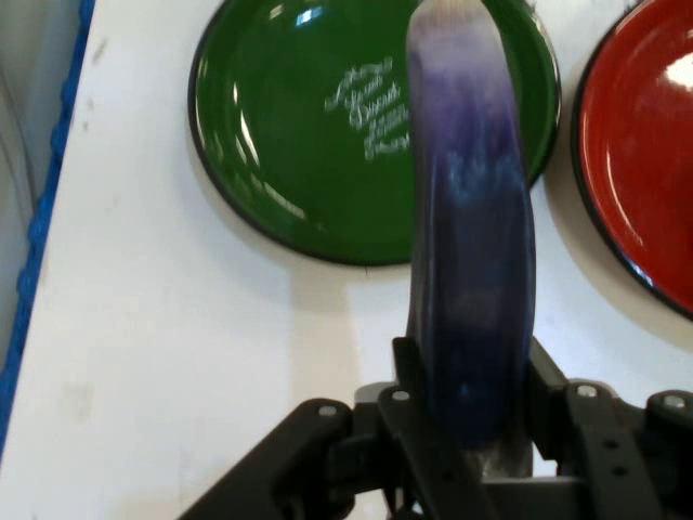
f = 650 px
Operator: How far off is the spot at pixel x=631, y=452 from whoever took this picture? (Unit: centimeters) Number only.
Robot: 10.7
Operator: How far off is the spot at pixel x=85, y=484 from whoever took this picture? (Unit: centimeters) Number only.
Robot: 38.0
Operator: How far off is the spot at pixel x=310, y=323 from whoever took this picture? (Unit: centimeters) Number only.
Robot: 39.5
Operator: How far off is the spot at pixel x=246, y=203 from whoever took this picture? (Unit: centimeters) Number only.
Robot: 38.6
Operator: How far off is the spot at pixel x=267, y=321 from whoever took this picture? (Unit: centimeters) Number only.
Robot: 39.6
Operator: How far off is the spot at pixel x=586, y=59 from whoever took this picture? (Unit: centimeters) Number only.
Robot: 42.7
